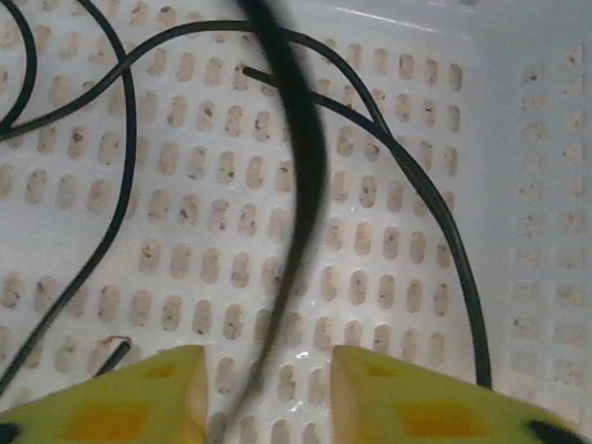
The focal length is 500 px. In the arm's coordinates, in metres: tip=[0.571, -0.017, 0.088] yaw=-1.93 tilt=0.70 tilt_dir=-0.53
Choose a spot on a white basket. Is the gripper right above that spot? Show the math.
White basket: at (511, 51)
Where the gripper would land: (239, 345)
Error right in the image ~ 0.090 m
Error up in the image ~ 0.095 m
Image right, in the arm's axes = (cos(yaw), sin(yaw)) = (cos(-1.93), sin(-1.93)) = (-0.352, -0.936)
Image up, in the arm's axes = (-sin(yaw), cos(yaw)) = (0.936, -0.352)
Move = error right * image right + error up * image up = 0.090 * (-0.352, -0.936) + 0.095 * (0.936, -0.352) = (0.057, -0.118) m
Goal = tip + move = (0.571, -0.017) + (0.057, -0.118) = (0.628, -0.135) m
Distance to move = sqrt(0.057**2 + (-0.118)**2) = 0.131 m
Lined up (within 0.02 m)? 0.131 >= 0.02, so no
